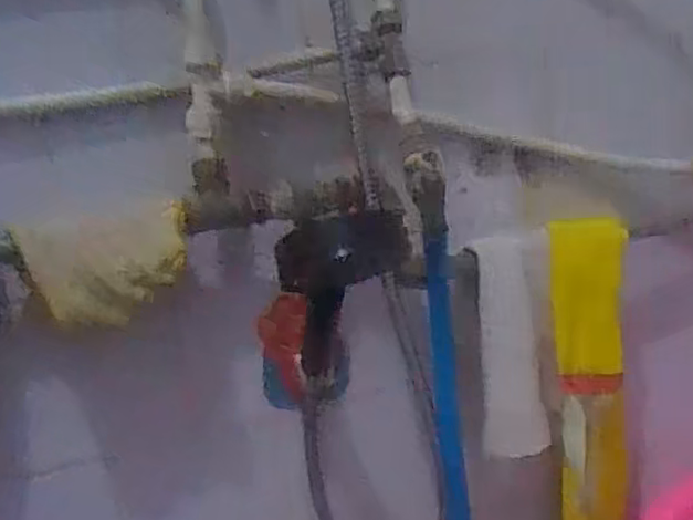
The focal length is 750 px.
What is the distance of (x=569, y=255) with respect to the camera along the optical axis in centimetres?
66.0

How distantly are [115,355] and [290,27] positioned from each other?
32.5 cm

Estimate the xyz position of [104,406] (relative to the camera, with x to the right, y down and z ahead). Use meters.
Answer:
(-0.220, 0.133, 0.680)

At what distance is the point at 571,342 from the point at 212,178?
0.348 metres

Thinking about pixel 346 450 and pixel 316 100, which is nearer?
pixel 316 100

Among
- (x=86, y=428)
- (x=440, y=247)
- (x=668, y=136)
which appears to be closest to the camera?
(x=440, y=247)

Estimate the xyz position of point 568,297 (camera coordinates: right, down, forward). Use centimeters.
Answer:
(19.8, 3.3, 66.5)

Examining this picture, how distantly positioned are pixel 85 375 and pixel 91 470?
10.3cm

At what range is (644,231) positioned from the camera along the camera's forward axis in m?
0.761

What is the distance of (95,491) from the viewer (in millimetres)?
713

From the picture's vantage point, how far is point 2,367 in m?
0.638

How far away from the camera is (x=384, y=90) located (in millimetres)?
627

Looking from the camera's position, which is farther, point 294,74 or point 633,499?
point 633,499

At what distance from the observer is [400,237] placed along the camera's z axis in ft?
2.114

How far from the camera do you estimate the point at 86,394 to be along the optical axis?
2.198 ft

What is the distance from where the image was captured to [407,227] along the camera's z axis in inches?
25.33

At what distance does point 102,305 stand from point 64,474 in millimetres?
203

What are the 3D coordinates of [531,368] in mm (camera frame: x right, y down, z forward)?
(168, 99, 677)

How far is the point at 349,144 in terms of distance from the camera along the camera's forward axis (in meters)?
0.622

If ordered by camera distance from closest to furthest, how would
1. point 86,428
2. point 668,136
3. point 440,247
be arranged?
1. point 440,247
2. point 86,428
3. point 668,136

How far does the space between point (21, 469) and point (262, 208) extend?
1.051ft

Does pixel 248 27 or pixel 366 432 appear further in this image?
pixel 366 432

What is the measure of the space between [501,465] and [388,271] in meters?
0.291
